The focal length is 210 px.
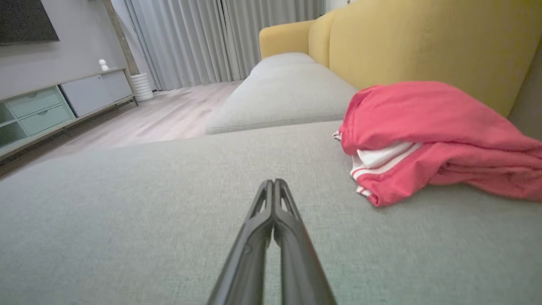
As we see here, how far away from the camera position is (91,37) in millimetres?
2432

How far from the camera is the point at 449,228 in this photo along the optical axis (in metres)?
0.185

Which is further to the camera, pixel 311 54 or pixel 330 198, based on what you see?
pixel 311 54

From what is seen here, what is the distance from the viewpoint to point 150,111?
2.372 metres

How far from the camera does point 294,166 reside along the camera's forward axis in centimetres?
28.9

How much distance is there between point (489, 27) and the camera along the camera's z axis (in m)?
0.416

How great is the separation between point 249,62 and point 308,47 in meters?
1.312

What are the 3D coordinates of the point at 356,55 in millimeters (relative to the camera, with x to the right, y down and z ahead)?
(349, -468, 849)

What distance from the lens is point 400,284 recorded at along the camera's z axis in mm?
154

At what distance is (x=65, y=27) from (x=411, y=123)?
11.106ft

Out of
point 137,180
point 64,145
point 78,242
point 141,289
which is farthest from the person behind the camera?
point 64,145

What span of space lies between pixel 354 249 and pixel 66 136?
9.322ft

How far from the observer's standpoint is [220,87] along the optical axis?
3.090 metres

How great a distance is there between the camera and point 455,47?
0.444 meters

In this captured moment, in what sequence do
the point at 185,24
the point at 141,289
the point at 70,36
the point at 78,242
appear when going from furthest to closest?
the point at 185,24 → the point at 70,36 → the point at 78,242 → the point at 141,289

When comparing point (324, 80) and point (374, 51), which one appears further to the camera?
point (324, 80)

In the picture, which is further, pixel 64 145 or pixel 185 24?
pixel 185 24

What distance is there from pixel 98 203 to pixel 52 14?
10.201 feet

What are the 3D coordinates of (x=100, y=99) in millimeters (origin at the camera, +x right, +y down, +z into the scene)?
(-1826, -745, 2175)

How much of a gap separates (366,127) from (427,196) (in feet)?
0.341

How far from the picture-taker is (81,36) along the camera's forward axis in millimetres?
2303

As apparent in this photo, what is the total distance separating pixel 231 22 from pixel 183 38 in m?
0.804

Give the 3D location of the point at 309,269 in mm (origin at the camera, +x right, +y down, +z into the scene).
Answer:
(11, 29, 60)
